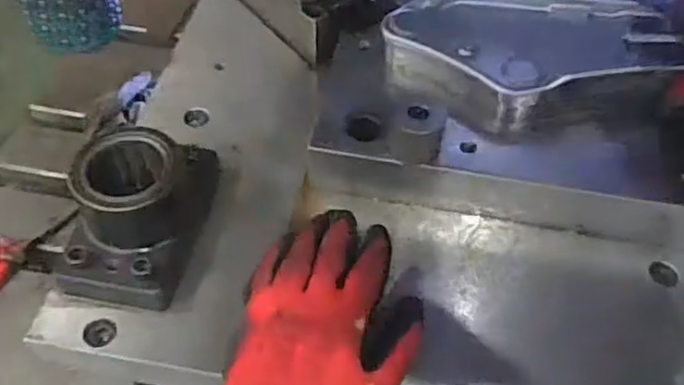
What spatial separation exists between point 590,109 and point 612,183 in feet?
0.28

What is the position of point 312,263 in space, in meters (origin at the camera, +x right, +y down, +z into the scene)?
(-0.019, 0.046, 0.439)

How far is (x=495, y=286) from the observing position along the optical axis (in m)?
0.51

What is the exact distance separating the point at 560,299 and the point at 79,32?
14.85 inches

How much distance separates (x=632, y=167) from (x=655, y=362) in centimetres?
17.8

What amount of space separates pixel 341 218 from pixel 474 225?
11.1cm

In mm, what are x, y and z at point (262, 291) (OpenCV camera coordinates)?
(-51, 63, 428)

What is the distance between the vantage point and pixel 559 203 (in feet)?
1.65

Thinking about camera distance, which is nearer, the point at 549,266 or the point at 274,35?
the point at 549,266

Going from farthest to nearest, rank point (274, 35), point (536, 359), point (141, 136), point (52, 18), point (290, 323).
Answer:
1. point (274, 35)
2. point (536, 359)
3. point (141, 136)
4. point (290, 323)
5. point (52, 18)

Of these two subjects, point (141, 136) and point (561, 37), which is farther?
point (561, 37)

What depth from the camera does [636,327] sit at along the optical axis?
1.593ft

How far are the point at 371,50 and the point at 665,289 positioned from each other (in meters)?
0.29

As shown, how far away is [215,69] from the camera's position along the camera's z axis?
0.61 metres

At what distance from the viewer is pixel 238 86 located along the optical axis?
601 millimetres

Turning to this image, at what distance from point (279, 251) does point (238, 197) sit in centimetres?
9.6

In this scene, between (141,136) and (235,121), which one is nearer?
(141,136)

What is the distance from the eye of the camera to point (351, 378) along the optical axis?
394mm

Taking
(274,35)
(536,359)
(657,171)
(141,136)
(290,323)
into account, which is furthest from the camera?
(274,35)

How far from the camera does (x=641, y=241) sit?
493mm

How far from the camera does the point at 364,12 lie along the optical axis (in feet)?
1.92

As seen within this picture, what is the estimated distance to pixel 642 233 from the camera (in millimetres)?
492

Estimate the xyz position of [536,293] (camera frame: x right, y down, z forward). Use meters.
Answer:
(0.149, 0.077, 0.510)
